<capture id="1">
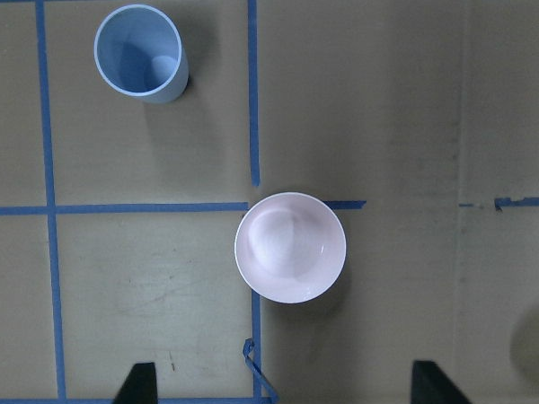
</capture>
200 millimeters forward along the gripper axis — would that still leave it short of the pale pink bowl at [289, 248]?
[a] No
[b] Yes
b
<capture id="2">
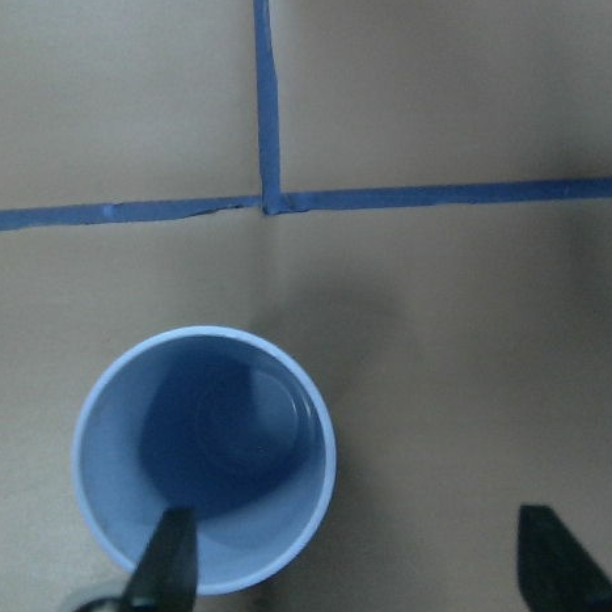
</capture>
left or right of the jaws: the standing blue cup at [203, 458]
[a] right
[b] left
b
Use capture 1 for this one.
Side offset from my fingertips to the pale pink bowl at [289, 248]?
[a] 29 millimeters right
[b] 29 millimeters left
a
